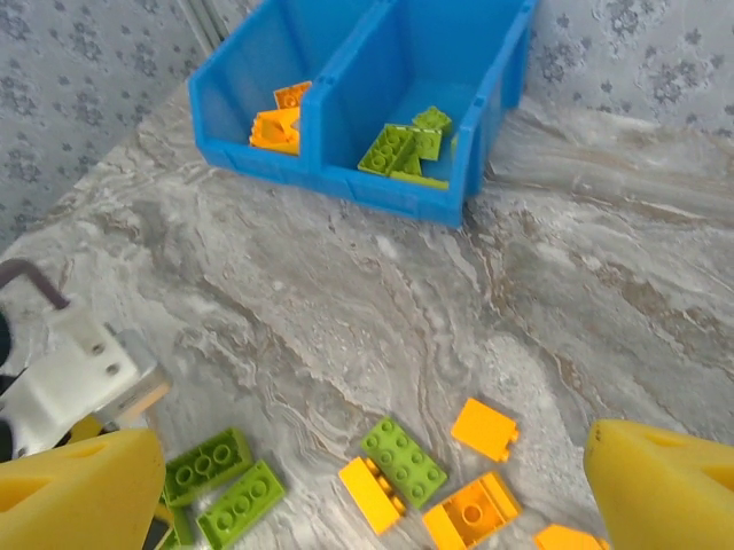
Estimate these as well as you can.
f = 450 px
<question>how far till the fingertips are even with the orange lego at (485, 430)
A. 34.0 cm B. 65.7 cm C. 17.6 cm</question>
<answer>C.</answer>
<question>The orange lego at (485, 430), relative to the gripper: left side or right side?
A. left B. right</question>
<answer>B.</answer>
<question>The green brick at (408, 469) — how much sideways and how much up or down to line up?
A. 2.9 cm to the right / 19.5 cm down B. 2.9 cm to the left / 19.5 cm down C. 2.9 cm to the right / 19.5 cm up D. 2.9 cm to the left / 19.5 cm up</question>
<answer>A.</answer>
<question>Tell me the along-axis distance from the gripper's tips to the green brick at (408, 469).
A. 35.4 cm B. 16.5 cm C. 24.2 cm D. 11.3 cm</question>
<answer>B.</answer>
<question>Does the green lego at (223, 457) lie left or right of the jaws?
A. left B. right</question>
<answer>A.</answer>
<question>How far forward, along the gripper's axis, is the green lego at (223, 457) from the tips of the jaws?
A. 12.9 cm B. 18.7 cm C. 27.2 cm</question>
<answer>B.</answer>
